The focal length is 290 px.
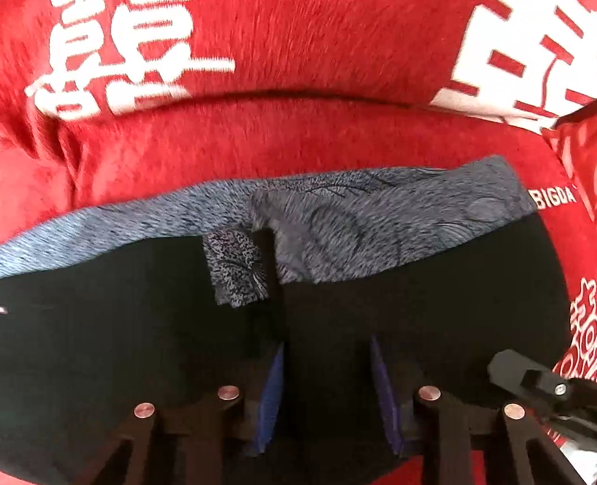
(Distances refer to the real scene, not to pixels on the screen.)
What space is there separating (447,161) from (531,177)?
15.6cm

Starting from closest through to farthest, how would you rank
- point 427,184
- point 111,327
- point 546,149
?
point 111,327 < point 427,184 < point 546,149

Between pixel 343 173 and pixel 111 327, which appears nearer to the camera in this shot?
pixel 111 327

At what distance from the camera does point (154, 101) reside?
0.576 feet

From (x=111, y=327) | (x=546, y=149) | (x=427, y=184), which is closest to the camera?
(x=111, y=327)

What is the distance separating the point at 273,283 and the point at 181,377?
0.233ft

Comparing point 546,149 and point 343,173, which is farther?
point 546,149

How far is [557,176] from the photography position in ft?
0.945

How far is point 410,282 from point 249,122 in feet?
0.577

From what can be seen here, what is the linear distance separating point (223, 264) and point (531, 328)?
0.196m

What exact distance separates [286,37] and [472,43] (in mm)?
172

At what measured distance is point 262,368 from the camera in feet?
0.297

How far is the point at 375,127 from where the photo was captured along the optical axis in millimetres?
234

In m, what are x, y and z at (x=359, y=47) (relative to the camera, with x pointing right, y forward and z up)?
(0.041, 0.175, 0.149)

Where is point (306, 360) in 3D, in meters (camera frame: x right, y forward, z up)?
(0.003, 0.127, -0.056)

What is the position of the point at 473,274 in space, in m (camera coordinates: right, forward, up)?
(0.107, 0.149, -0.018)

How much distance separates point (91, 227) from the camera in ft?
0.489

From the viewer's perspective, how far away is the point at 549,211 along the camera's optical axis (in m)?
0.252

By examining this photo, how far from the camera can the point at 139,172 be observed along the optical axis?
199mm

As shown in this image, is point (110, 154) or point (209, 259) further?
point (110, 154)

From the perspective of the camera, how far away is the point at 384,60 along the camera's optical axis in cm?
18.6

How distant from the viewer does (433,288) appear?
0.145m

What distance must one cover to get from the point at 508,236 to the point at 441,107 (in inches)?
6.01
